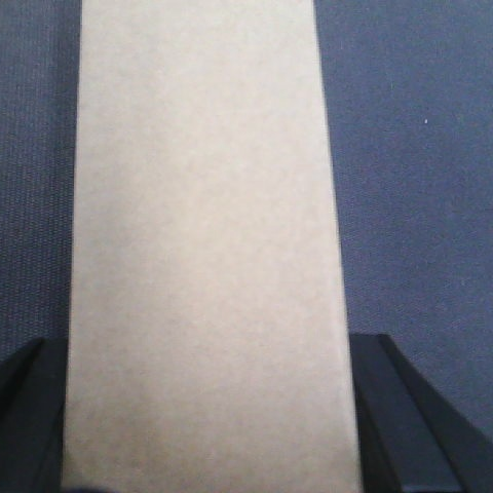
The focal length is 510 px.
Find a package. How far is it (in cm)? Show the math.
Position in the image: (204, 248)
Edge pixels: (73, 246), (339, 246)
Apparent span = 339 - 73 = 266 px
True span ≈ 4.7 cm
Distance from the camera = focal length · true span / apparent span = 510 · 4.7 / 266 = 9.0 cm
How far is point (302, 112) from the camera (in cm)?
9.7
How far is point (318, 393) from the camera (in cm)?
8.1
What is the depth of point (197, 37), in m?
0.102
